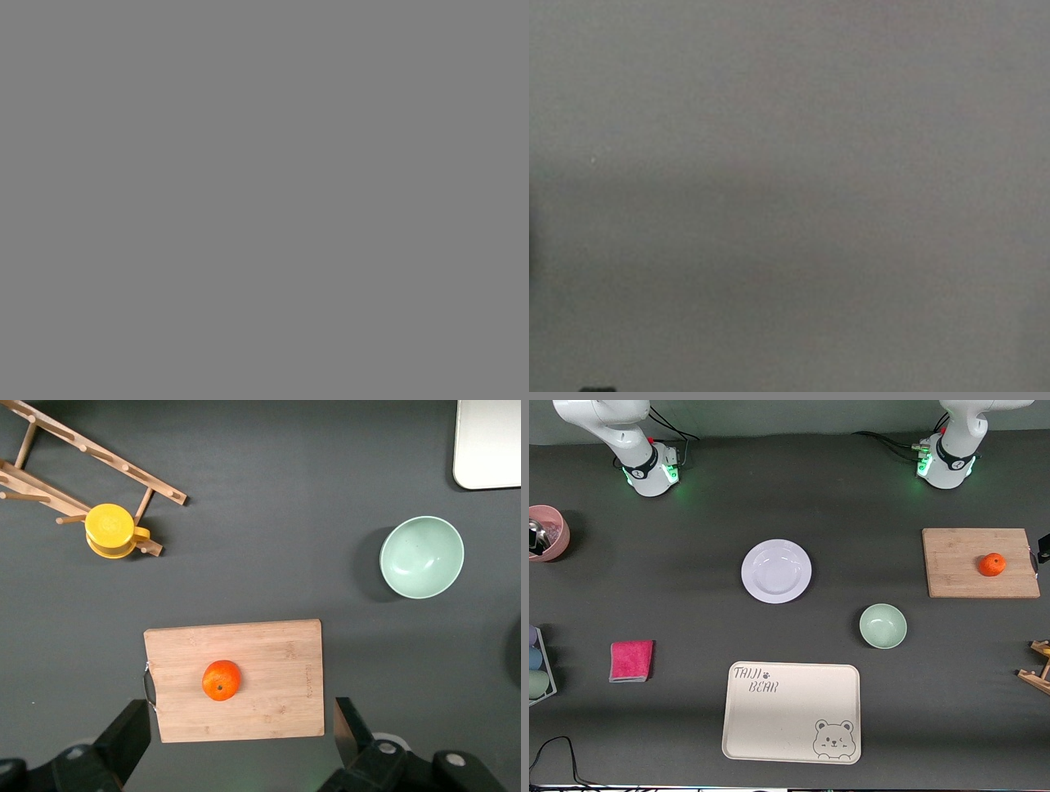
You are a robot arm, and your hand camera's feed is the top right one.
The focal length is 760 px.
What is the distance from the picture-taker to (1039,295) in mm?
617

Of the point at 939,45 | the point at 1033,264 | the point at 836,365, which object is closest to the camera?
the point at 939,45

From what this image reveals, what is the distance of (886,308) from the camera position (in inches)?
25.37

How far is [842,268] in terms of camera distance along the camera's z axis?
2.103ft

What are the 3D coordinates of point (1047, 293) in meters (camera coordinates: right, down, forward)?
(0.215, 0.081, 0.615)

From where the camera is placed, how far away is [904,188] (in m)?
0.611

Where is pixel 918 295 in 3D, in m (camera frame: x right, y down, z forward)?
(0.109, 0.084, 0.636)

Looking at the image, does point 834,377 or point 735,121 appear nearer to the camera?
point 735,121

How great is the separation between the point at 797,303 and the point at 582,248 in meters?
0.192

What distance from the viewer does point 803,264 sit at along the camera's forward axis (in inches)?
25.44

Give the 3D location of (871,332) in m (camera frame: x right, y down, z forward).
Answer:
(0.072, 0.117, 0.653)

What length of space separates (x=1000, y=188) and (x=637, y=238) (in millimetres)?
309

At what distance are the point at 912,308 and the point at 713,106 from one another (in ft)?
0.778

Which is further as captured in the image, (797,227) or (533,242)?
(533,242)

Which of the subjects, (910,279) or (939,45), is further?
(910,279)

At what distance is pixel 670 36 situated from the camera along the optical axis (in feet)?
2.000

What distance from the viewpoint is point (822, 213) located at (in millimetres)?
630

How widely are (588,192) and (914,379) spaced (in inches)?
12.68

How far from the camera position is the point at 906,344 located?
0.651 metres

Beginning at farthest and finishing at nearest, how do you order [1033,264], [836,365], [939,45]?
1. [836,365]
2. [1033,264]
3. [939,45]

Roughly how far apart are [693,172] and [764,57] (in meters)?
0.115

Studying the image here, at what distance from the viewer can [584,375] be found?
0.717 meters

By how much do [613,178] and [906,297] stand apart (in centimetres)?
26.6
